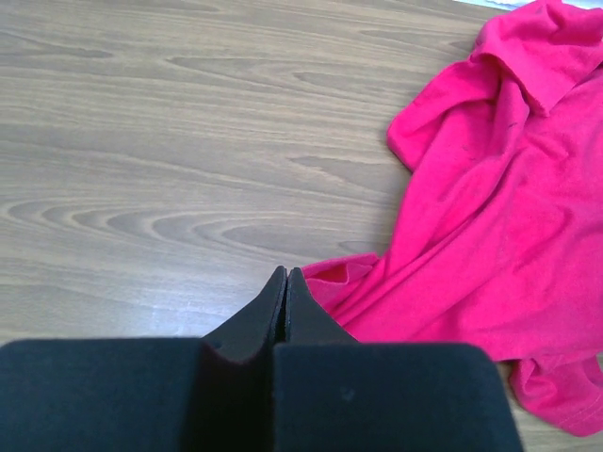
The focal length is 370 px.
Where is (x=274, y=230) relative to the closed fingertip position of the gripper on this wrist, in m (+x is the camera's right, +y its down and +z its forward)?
(-0.018, -0.019, 0.157)

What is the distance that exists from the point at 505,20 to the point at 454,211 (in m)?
0.216

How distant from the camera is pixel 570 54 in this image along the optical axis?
37.9 centimetres

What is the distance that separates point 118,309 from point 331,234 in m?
0.175

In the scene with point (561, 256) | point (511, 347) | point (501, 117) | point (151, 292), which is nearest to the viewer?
point (511, 347)

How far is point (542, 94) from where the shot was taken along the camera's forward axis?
0.337 meters

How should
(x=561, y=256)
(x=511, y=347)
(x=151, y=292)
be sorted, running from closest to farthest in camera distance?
1. (x=511, y=347)
2. (x=151, y=292)
3. (x=561, y=256)

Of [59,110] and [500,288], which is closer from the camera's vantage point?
[500,288]

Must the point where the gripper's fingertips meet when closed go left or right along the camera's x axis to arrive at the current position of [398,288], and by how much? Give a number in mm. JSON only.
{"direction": "right", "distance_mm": 73}

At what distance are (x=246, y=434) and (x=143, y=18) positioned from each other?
0.418m

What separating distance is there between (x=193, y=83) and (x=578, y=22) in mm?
392

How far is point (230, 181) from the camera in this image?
1.036ft

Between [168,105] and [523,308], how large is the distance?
34.4 cm

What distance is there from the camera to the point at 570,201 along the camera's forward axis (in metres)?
0.328

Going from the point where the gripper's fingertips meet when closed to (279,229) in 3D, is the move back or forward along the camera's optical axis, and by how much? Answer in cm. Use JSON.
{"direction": "forward", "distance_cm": 15.7}

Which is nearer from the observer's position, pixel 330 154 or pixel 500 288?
pixel 500 288

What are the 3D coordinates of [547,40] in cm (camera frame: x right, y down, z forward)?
(25.6, -19.9, 38.3)

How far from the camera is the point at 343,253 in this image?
12.00 inches

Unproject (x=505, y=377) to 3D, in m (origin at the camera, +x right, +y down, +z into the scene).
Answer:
(0.155, 0.113, 0.280)

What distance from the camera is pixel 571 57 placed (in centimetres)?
37.8

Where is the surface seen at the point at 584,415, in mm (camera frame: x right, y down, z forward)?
(200, 132, 260)

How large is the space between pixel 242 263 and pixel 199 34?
23.8 cm

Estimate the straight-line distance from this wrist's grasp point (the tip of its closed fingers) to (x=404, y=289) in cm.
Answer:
13.9

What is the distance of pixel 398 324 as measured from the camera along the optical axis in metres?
0.258

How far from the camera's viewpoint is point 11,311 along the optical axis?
266mm

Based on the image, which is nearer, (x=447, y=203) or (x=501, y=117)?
(x=447, y=203)

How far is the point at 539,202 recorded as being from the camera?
1.067 feet
